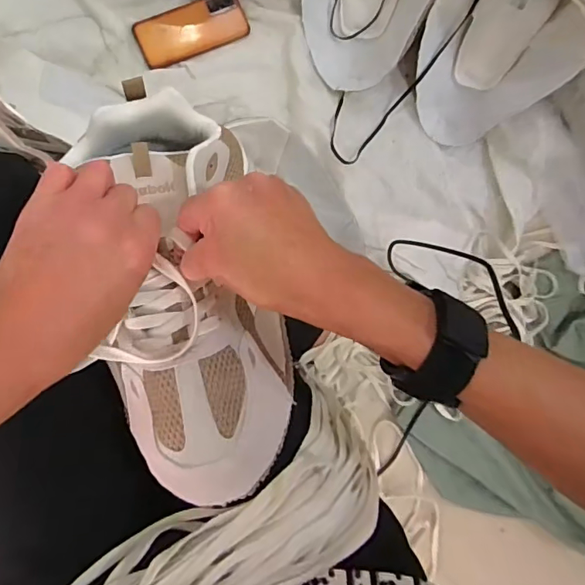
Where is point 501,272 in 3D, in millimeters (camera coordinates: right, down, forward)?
(299, -39, 745)

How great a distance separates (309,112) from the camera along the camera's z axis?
668mm

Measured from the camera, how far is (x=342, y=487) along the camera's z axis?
0.344 m

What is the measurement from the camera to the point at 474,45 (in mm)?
658

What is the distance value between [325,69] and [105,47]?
327mm

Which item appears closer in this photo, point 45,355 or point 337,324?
point 45,355

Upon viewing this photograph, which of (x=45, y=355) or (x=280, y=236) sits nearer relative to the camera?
(x=45, y=355)

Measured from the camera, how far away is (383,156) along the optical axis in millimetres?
707

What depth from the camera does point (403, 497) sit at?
75.4 cm

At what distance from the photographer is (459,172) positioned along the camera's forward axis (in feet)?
2.436

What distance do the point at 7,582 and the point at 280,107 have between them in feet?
1.968

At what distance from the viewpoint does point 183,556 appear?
314 mm

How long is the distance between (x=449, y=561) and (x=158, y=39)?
883 mm

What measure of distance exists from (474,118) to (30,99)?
24.81 inches

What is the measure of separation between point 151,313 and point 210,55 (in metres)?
0.512

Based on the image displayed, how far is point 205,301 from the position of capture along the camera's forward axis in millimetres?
304

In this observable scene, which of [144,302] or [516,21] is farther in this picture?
[516,21]

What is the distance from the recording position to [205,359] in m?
0.300

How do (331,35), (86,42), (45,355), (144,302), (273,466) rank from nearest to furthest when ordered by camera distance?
(45,355) < (144,302) < (273,466) < (86,42) < (331,35)

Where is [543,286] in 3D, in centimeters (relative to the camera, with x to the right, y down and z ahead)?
(37.3, -2.0, 78.5)

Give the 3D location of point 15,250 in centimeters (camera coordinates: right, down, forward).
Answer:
(-13.6, -2.0, 21.3)

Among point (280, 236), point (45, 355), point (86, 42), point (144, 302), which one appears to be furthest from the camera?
point (86, 42)

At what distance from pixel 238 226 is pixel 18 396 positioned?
0.418ft
